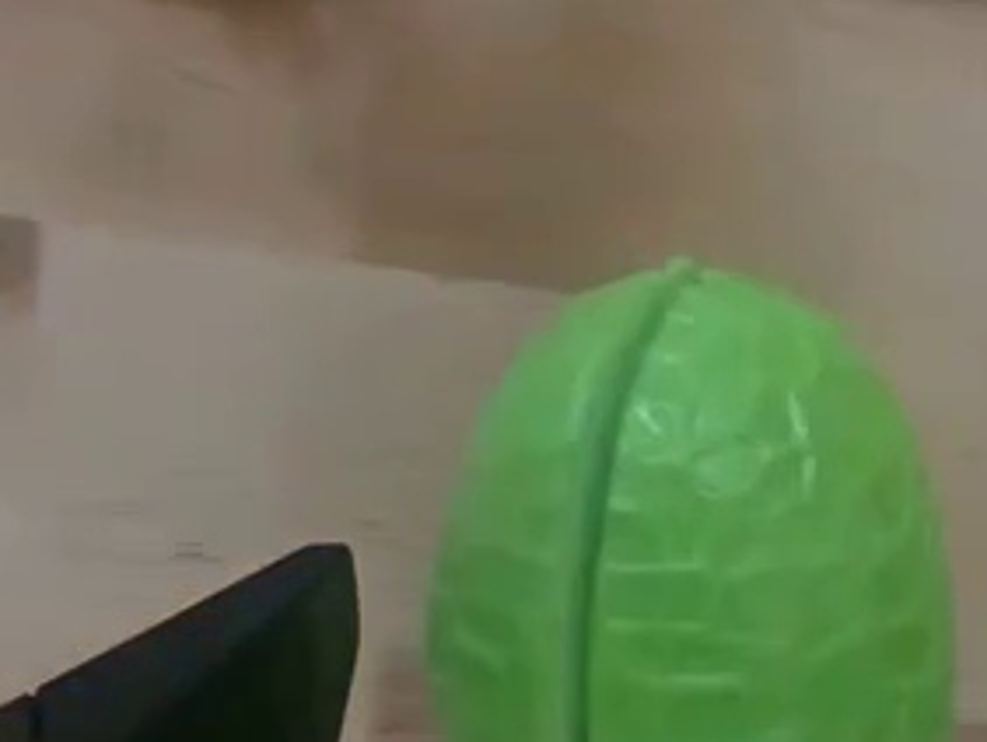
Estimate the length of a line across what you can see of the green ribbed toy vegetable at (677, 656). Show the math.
Real span ≈ 4.8 cm
Edges: (430, 678), (949, 633)
Span in the image = √((949 − 430)² + (678 − 633)²) = 521 px
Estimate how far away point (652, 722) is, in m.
0.09
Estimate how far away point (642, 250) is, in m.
0.13
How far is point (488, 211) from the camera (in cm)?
12.8
